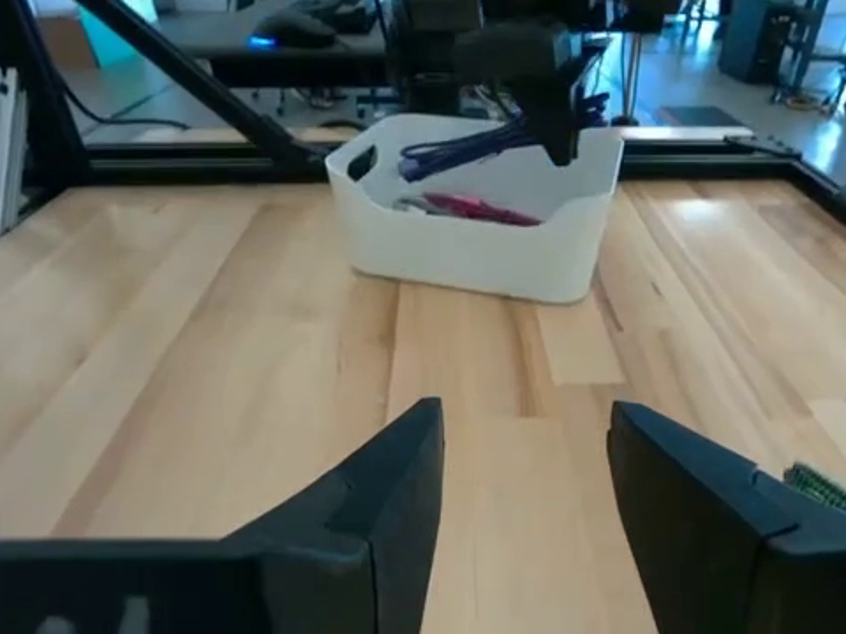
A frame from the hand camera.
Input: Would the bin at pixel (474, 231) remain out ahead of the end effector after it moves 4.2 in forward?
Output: yes
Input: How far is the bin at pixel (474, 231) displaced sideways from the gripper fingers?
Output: Probably 0.5 in left.
